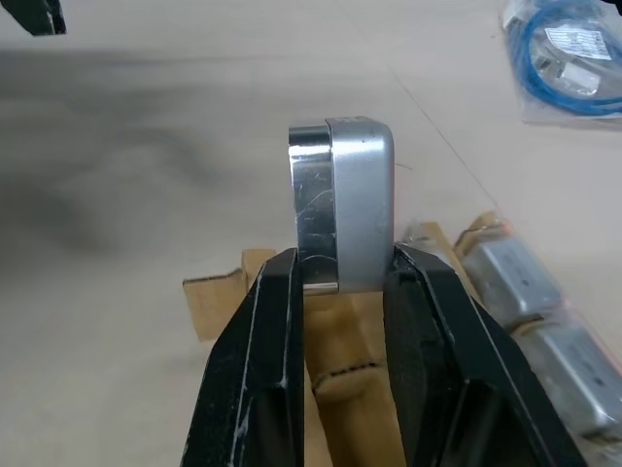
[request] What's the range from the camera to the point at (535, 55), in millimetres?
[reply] 364 millimetres.
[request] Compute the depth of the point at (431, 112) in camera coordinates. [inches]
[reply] It's roughly 13.3 inches from the lens.
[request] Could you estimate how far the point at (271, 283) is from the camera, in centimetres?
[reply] 7.8 centimetres or so.
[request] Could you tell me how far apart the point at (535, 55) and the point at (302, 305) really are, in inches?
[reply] Close to 15.9 inches.
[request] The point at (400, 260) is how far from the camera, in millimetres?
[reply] Somewhere near 89 millimetres.
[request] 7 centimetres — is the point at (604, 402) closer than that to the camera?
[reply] No
